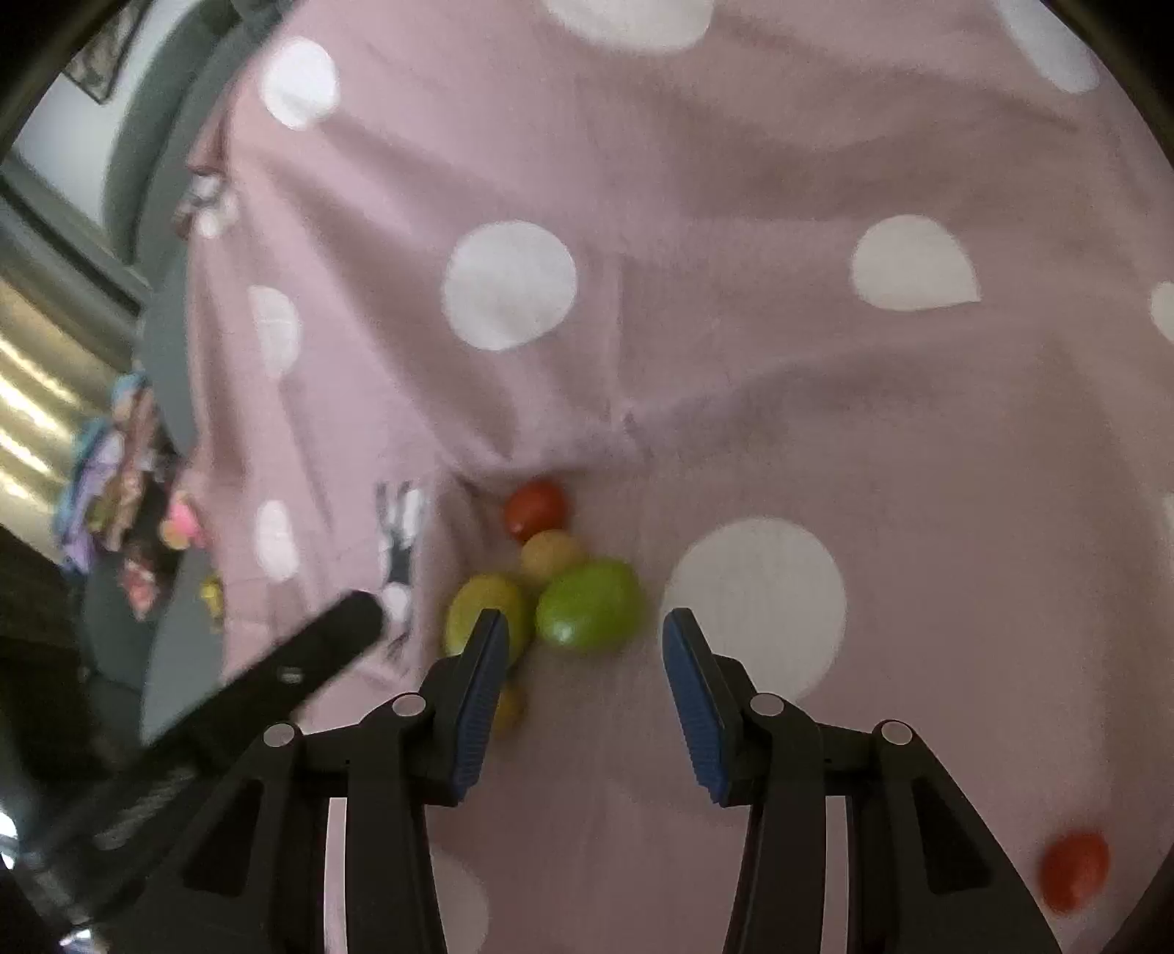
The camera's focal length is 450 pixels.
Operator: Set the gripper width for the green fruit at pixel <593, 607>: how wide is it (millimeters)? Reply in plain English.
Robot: roughly 38 mm
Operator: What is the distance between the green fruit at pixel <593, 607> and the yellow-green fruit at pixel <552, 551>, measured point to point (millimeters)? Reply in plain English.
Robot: Around 36 mm, point to point.
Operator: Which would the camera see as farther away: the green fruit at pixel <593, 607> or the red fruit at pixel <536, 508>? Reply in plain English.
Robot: The more distant is the red fruit.
